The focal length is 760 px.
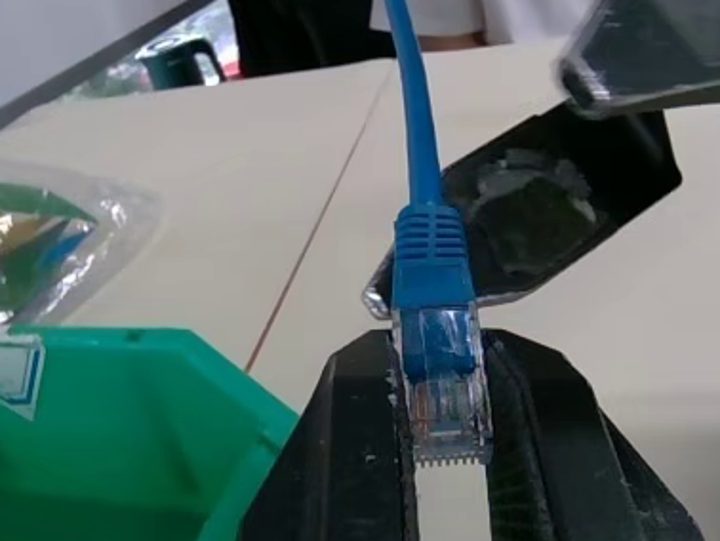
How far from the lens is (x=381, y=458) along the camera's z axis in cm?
6.8

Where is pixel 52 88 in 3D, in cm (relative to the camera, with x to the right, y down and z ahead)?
(-33.6, -19.9, 82.6)

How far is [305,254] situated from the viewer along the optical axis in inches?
15.71

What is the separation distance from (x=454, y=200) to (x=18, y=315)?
325mm

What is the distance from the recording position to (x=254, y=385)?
8.26 inches

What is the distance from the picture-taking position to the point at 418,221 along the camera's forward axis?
0.341ft

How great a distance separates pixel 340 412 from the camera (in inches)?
2.91

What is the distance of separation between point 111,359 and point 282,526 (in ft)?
0.543

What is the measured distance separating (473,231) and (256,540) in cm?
6.8

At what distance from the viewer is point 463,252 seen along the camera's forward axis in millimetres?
101

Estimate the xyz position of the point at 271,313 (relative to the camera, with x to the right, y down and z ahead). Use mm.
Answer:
(-42, 20, 354)

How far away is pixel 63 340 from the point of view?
0.224 meters

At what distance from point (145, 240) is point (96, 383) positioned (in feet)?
0.782

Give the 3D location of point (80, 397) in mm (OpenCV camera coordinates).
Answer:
(-86, 39, 231)

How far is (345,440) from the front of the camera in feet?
0.230

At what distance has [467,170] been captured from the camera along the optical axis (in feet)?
0.398
